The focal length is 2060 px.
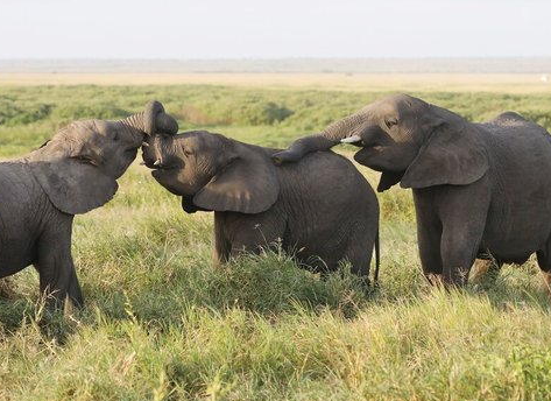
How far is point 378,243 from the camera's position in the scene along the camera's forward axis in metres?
15.1

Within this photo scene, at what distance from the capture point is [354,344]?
430 inches

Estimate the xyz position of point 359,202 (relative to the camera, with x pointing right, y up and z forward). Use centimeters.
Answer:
(60, -1, 1490)

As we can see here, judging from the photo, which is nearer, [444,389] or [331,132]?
[444,389]

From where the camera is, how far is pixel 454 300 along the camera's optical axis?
1214cm

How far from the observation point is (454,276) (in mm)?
14136

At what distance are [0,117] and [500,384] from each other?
212ft

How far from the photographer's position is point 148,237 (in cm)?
1855

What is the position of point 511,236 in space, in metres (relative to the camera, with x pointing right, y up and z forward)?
(1.72, -0.26, 15.02)

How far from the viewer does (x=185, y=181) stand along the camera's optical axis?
14.4 m

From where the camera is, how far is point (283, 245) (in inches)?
582

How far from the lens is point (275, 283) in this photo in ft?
43.2

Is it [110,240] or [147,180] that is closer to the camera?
[110,240]

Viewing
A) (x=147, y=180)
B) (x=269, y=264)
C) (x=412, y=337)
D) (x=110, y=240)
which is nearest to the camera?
(x=412, y=337)

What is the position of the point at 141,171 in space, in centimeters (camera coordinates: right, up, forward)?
(-211, 45, 3247)

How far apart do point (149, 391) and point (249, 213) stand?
14.4 feet

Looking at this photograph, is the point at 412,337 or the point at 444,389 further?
the point at 412,337

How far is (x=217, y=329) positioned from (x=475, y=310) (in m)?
1.49

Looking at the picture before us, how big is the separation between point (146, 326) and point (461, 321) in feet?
6.51

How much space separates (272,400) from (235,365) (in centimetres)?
103

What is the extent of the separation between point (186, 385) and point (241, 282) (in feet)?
9.93

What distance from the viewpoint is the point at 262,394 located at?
10067mm

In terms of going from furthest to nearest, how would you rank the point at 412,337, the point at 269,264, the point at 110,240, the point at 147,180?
the point at 147,180, the point at 110,240, the point at 269,264, the point at 412,337
